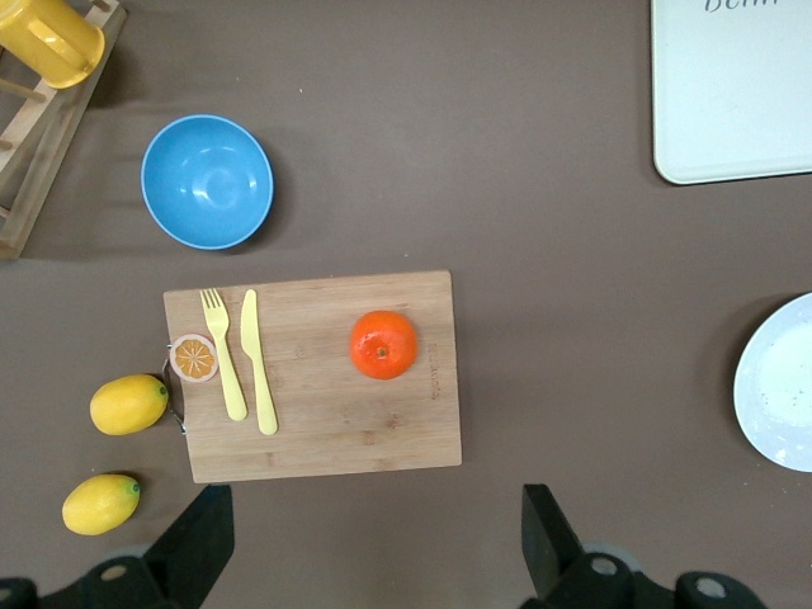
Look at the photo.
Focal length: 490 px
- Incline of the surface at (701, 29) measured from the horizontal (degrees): 1
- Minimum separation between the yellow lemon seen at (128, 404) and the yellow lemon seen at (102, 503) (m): 0.064
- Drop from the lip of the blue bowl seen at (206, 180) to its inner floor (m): 0.042
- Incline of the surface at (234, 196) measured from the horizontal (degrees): 6
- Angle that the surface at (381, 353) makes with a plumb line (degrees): 85
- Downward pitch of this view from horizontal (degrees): 81
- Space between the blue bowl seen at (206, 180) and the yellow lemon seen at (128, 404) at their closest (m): 0.160
